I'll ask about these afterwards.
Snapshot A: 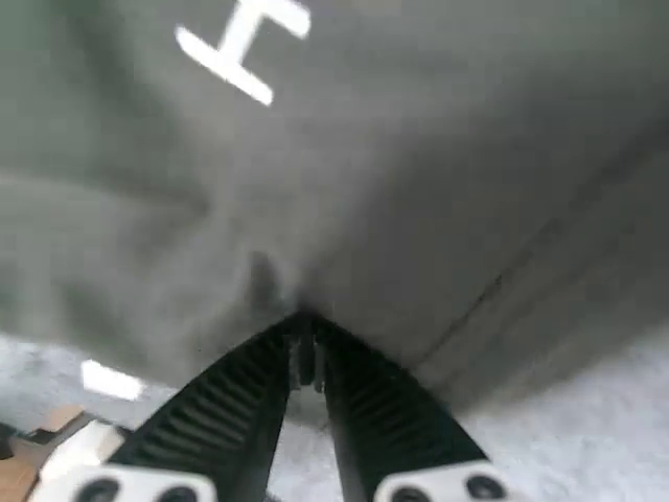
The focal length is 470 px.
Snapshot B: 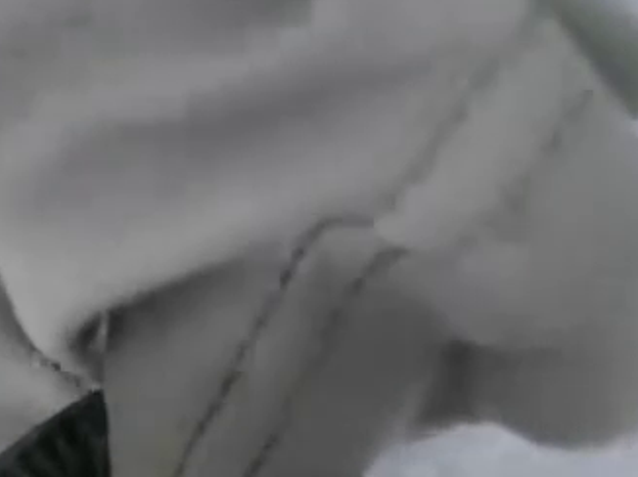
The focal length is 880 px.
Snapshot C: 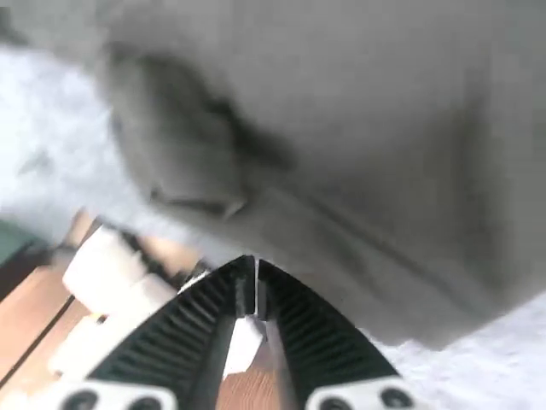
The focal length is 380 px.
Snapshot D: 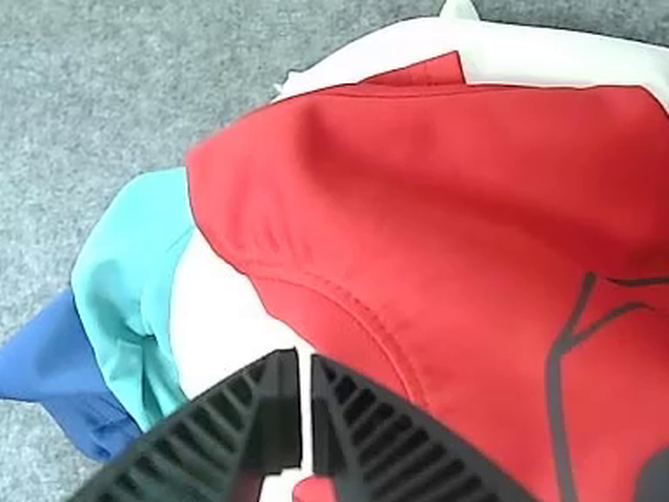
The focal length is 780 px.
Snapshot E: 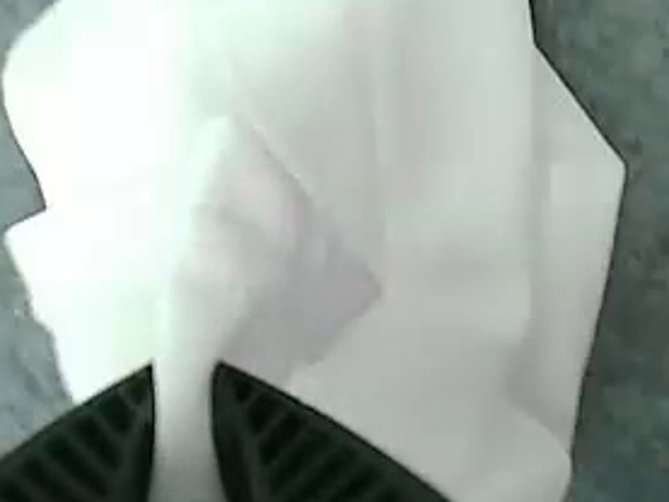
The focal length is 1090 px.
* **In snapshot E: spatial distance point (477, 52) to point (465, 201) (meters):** 0.035
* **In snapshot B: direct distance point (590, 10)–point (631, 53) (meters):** 0.008
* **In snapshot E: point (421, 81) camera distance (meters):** 0.242
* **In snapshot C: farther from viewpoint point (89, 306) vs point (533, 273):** point (89, 306)
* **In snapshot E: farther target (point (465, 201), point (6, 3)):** point (6, 3)
